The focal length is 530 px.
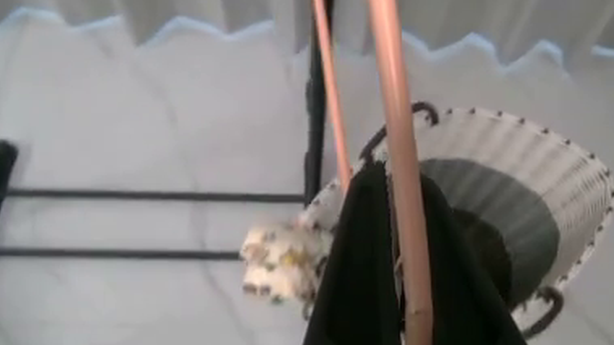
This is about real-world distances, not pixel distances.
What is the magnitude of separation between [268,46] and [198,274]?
0.66 meters

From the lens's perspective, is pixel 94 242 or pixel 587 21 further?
pixel 587 21

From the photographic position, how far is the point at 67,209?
1212mm

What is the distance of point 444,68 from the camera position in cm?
144.2

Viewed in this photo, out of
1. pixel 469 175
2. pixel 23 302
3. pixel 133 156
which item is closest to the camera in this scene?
pixel 469 175

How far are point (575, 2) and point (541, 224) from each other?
70.5cm

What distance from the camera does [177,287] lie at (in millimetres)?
1133

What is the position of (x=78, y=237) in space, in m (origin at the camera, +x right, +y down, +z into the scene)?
(-0.502, 0.144, 1.185)

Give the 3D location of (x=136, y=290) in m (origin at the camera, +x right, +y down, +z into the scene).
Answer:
(-0.360, 0.252, 1.128)

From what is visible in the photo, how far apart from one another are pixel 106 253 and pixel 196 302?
228 millimetres

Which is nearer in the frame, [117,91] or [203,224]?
[203,224]

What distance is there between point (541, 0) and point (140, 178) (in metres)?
1.08

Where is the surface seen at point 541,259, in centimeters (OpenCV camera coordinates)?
(41.8, 15.5, 89.5)

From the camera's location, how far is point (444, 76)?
1430 millimetres

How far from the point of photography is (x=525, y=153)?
33.69 inches

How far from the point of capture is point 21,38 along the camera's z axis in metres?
1.44

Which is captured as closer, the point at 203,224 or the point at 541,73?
the point at 203,224

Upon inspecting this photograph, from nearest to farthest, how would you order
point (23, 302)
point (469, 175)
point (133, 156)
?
point (469, 175), point (23, 302), point (133, 156)

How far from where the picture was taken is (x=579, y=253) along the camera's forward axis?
0.72m

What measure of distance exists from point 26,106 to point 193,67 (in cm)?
41.5

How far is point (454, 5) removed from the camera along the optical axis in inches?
52.01

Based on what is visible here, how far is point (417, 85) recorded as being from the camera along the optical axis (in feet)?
4.63

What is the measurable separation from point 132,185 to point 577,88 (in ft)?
3.95
